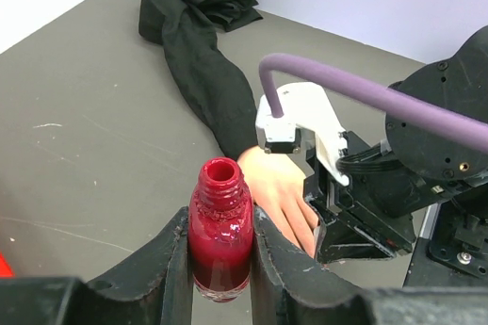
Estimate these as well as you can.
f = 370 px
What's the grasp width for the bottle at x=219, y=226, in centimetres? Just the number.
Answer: 1.8
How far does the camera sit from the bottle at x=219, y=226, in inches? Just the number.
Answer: 4.0
